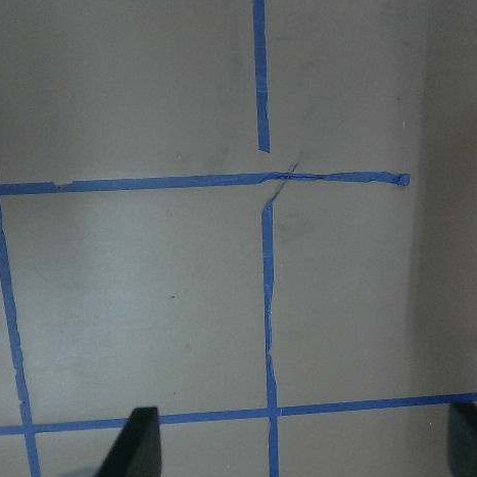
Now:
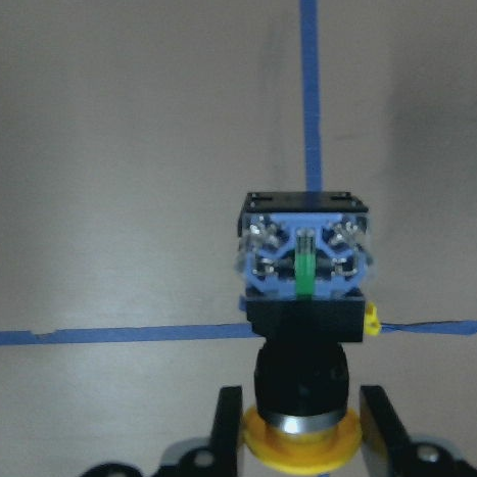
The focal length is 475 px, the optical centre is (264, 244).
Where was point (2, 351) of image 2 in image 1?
[31, 199]
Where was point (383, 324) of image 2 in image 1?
[309, 175]
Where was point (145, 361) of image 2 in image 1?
[140, 204]
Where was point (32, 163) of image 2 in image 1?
[57, 54]
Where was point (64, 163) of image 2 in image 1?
[81, 54]
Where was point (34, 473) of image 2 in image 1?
[53, 296]
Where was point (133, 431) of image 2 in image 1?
[130, 259]
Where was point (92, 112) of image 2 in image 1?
[102, 17]
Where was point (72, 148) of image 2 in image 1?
[87, 43]
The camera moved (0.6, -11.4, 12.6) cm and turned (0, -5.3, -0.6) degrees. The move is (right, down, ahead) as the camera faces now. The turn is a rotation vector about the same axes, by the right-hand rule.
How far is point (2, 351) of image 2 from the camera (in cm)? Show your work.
Same point in image 1: (31, 199)
Lens distortion: small
Corrected for the turn = (31, 199) rotated by (0, 5.3, 0.6) degrees = (84, 199)
Parallax in y = 199 − 351 = -152 px
Pixels from centre = 199 − 244 = -45 px
Depth = (focal length × move down − pixels from centre × move ahead) / parallax = (475 × (-11.4) − (-45) × 12.6) / (-152) = (-5415 − (-567)) / (-152) = -4848 / (-152) = 31.9 cm
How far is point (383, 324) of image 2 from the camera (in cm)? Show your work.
Same point in image 1: (309, 175)
Lens distortion: small
Corrected for the turn = (309, 175) rotated by (0, 5.3, 0.6) degrees = (355, 175)
Parallax in y = 175 − 324 = -149 px
Pixels from centre = 175 − 244 = -69 px
Depth = (focal length × move down − pixels from centre × move ahead) / parallax = (475 × (-11.4) − (-69) × 12.6) / (-149) = (-5415 − (-869.4)) / (-149) = -4545.6 / (-149) = 30.5 cm
